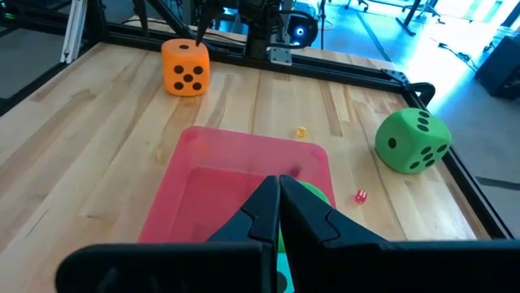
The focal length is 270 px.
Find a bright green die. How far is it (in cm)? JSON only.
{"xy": [412, 135], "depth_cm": 39.2}
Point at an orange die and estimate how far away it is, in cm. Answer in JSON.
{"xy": [184, 56], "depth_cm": 44.7}
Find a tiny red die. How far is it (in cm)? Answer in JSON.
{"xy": [360, 198], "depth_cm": 37.3}
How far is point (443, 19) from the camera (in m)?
3.923
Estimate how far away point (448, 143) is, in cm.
39.9
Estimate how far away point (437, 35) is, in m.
3.768
